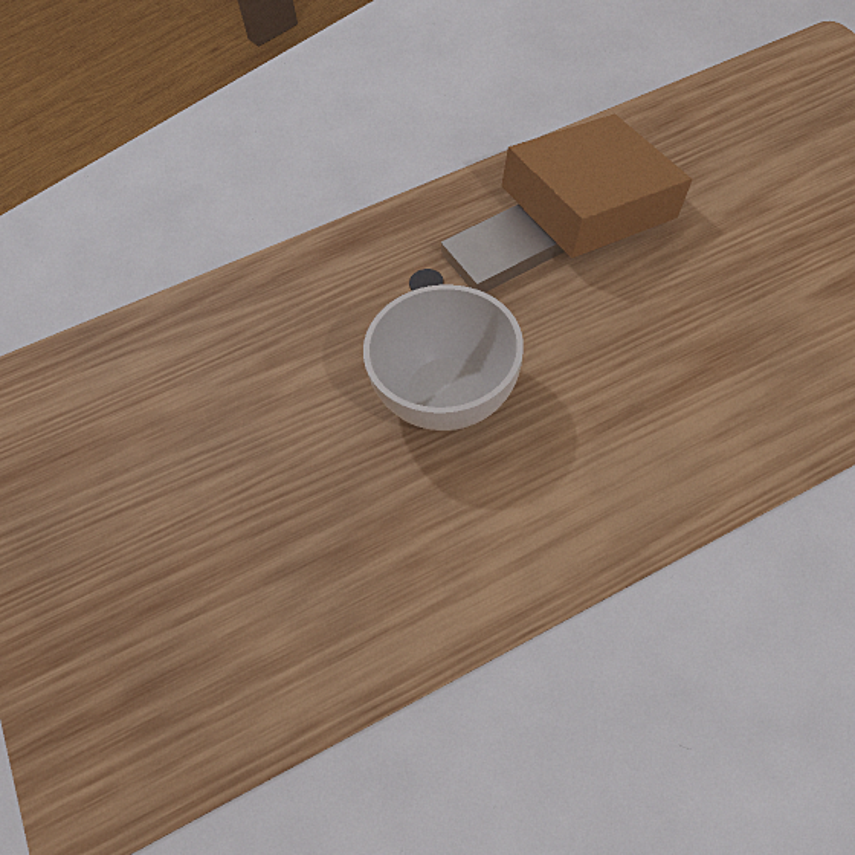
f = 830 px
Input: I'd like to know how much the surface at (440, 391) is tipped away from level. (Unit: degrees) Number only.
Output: 0
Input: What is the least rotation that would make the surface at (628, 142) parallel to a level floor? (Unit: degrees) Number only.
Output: 9
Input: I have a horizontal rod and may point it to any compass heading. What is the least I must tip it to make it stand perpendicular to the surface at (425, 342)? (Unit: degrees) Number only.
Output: 37
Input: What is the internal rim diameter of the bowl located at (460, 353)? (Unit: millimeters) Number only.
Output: 78
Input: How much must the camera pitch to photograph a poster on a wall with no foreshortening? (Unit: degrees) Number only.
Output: 58
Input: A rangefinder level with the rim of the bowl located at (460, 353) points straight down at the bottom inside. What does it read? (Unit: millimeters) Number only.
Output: 40
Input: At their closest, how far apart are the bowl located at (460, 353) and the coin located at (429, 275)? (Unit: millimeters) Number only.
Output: 38
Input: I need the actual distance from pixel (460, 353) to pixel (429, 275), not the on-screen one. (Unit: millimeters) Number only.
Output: 66
